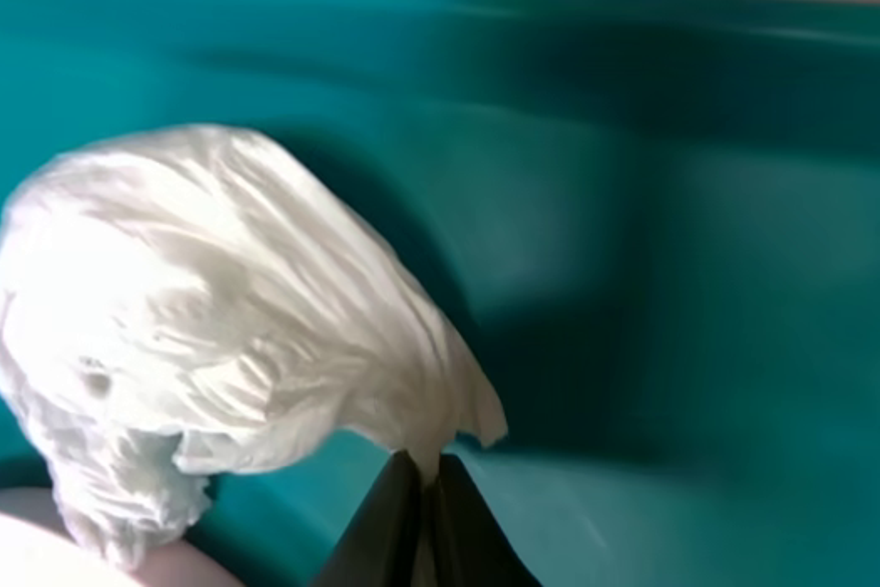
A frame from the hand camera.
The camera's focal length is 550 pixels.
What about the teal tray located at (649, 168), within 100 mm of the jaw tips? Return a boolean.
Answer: True
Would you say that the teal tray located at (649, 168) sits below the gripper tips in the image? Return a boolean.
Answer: False
